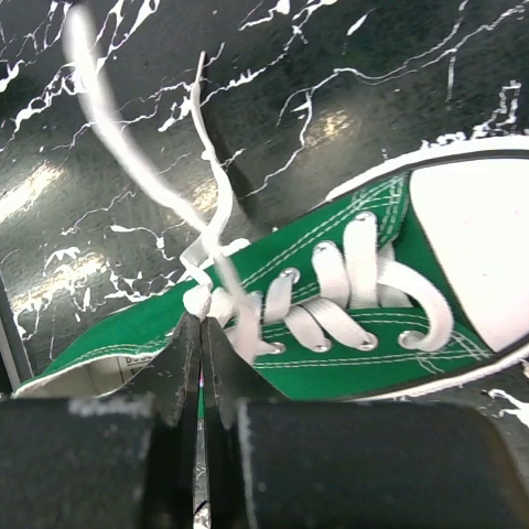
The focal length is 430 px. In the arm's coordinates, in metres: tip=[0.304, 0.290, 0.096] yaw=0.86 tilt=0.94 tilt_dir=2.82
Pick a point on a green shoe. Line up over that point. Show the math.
Green shoe: pixel (411, 287)
Where the gripper would land: (278, 301)
Error right in the picture ≈ 0.065 m
Error up in the picture ≈ 0.012 m
Picture right, in the arm's axes = (cos(yaw), sin(yaw)) = (cos(0.86), sin(0.86)) = (0.652, 0.758)
Picture up, in the arm's axes = (-sin(yaw), cos(yaw)) = (-0.758, 0.652)
Move = error right · picture right + error up · picture up = 0.065 · (0.652, 0.758) + 0.012 · (-0.758, 0.652) = (0.033, 0.057) m
New position = tip + move = (0.304, 0.290) + (0.033, 0.057) = (0.337, 0.347) m
Distance to move = √(0.033² + 0.057²) = 0.066 m
Lined up already (within 0.02 m)? 0.066 ≥ 0.02, so no
